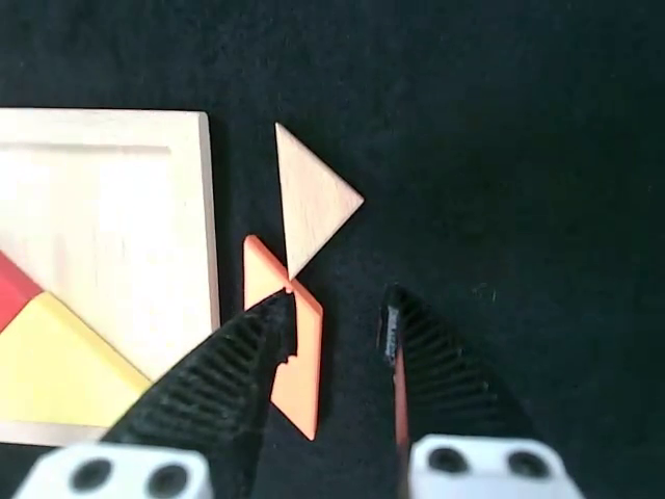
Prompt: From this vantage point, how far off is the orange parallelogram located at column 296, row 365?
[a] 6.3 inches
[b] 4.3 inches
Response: a

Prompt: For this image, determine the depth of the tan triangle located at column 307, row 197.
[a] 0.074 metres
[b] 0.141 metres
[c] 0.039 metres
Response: b

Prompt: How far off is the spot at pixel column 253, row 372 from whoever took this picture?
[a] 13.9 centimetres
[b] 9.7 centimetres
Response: b

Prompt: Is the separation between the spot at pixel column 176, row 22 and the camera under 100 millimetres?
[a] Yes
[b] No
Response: b

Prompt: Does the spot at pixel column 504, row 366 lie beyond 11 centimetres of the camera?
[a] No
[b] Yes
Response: b

